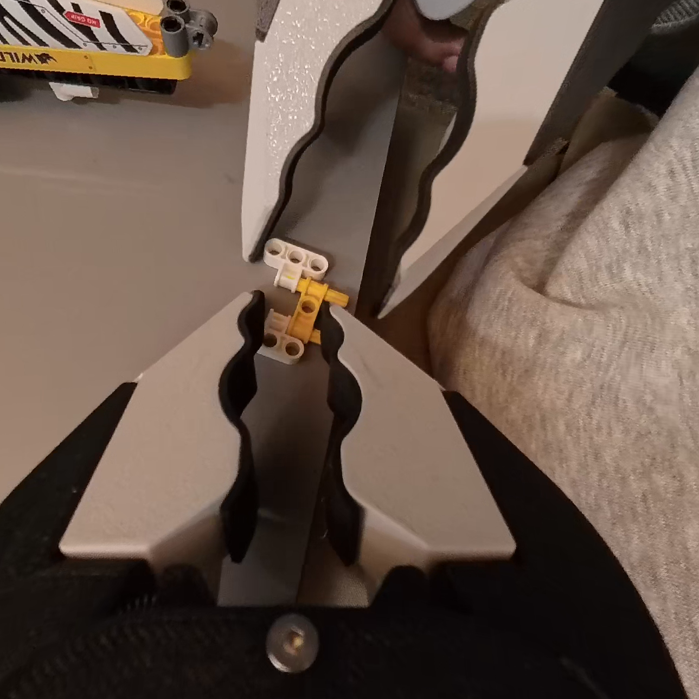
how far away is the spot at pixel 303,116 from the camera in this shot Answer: Somewhere near 125 mm.
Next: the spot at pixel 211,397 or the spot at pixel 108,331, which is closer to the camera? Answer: That would be the spot at pixel 211,397.
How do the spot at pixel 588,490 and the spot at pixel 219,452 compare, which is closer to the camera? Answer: The spot at pixel 219,452, I think.
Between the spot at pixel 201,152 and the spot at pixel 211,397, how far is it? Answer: Looks like 117 mm.
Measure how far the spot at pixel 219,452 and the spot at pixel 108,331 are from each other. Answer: I get 85 mm.
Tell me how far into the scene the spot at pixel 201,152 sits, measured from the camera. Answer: Approximately 162 mm.
